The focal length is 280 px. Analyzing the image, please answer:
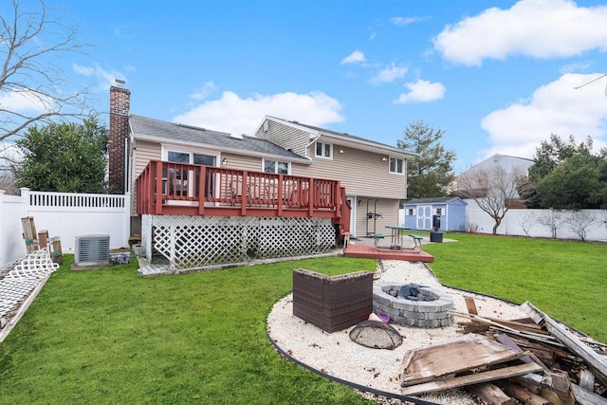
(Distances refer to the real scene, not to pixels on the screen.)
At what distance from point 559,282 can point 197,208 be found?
28.1 feet

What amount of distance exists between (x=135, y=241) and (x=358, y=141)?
10.2m

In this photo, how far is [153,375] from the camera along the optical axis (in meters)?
2.66

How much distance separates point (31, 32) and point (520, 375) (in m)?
13.0

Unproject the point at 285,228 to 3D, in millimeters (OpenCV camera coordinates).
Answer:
(-540, 788, 8648)

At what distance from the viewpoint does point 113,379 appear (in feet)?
8.46

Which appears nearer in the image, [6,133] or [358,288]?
[358,288]

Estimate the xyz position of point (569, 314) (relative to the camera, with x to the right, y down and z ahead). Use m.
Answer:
(4.14, 1.74, 4.37)

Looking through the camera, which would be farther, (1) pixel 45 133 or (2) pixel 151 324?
(1) pixel 45 133

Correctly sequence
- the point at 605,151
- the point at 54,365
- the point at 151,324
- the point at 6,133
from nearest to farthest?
1. the point at 54,365
2. the point at 151,324
3. the point at 6,133
4. the point at 605,151

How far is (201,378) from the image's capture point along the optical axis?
261 cm

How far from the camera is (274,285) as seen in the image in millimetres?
5758

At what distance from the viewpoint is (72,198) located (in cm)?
908

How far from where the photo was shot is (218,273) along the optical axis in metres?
6.69

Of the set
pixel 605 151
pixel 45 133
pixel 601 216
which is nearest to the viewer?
pixel 45 133

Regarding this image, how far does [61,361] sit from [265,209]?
17.6ft

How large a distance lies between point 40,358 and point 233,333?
196cm

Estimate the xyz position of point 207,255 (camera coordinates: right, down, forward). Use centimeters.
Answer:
(-250, 138, 729)

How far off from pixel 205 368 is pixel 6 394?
5.23 ft

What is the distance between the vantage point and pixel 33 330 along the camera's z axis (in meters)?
3.60

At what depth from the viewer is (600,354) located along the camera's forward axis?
117 inches

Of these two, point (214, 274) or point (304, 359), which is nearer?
point (304, 359)

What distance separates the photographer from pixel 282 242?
8.56 metres
